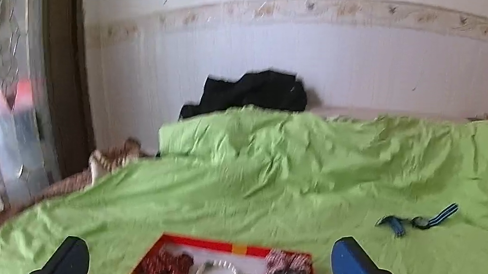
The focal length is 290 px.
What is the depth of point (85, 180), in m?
0.832
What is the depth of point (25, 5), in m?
0.858
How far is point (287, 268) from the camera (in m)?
0.409
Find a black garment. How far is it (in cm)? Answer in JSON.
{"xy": [266, 88], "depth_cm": 89.2}
